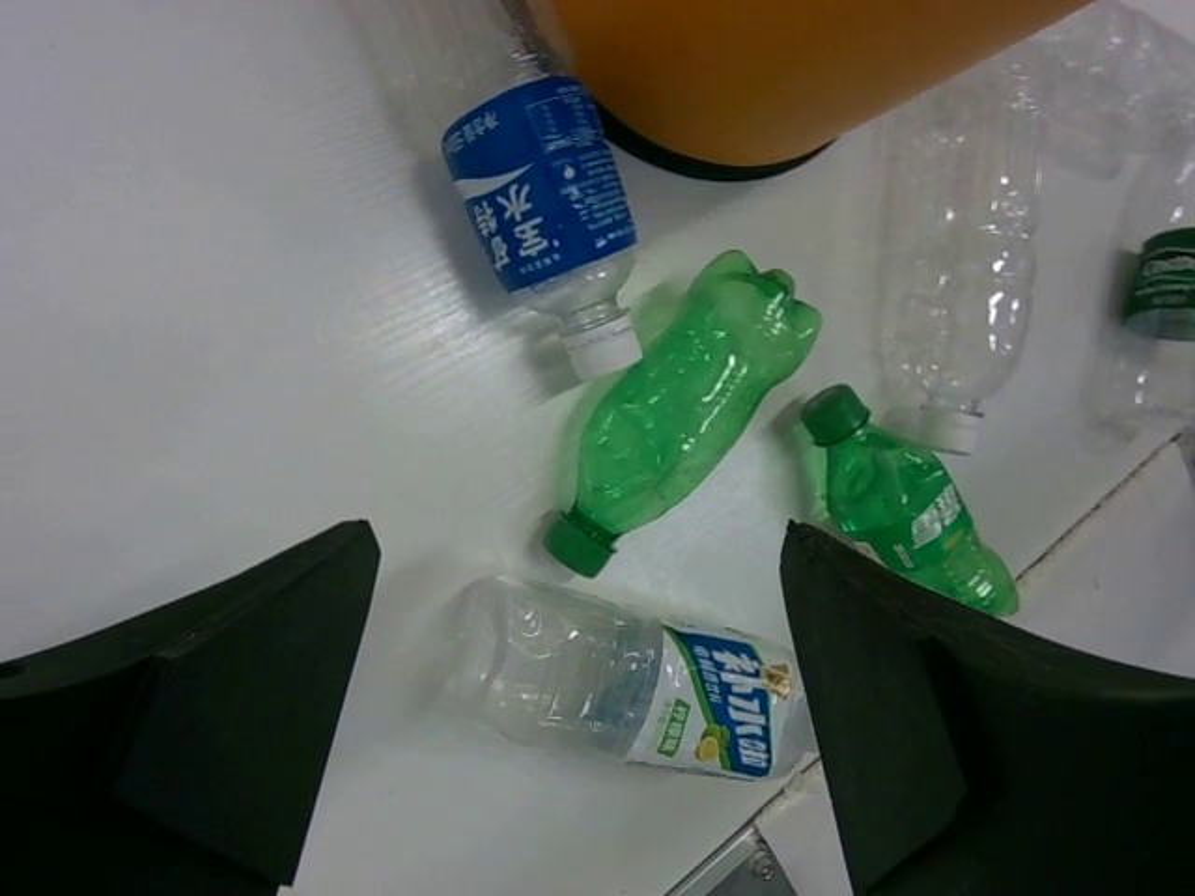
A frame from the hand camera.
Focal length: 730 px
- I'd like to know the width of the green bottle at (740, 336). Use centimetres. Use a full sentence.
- The real-world width of the green bottle at (740, 336) is close to 5.7 cm.
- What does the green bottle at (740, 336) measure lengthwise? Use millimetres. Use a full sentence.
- In the real world, the longest dimension of the green bottle at (740, 336) is about 160 mm.
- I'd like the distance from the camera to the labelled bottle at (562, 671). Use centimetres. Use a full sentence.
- The camera sees the labelled bottle at (562, 671) at a depth of 29.1 cm.
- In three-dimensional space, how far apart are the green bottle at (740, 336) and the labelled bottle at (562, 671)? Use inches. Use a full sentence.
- The Euclidean distance from the green bottle at (740, 336) to the labelled bottle at (562, 671) measures 6.2 in.
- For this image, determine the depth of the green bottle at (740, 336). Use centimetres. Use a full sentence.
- The z-distance from the camera to the green bottle at (740, 336) is 31.7 cm.
